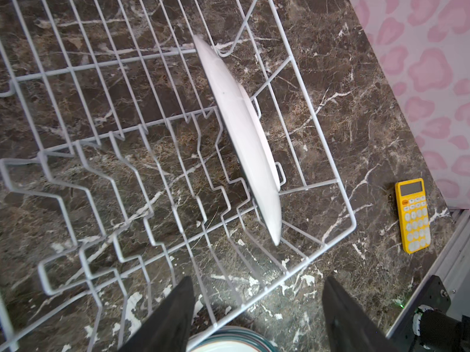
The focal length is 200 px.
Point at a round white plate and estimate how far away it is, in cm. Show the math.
Location: (257, 164)
Opposite edges: (212, 49), (281, 221)
Span in the image = √((281 − 212)² + (221 − 49)²) = 185 px
True span ≈ 12.8 cm
Distance from the camera = focal length × true span / span in the image = 200 × 12.8 / 185 = 13.8 cm
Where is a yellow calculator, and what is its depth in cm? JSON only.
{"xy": [411, 196], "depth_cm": 42.4}
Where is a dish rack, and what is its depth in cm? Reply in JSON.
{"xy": [165, 149], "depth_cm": 27.5}
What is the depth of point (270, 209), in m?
0.135
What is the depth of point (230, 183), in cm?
30.0
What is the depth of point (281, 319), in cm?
30.3
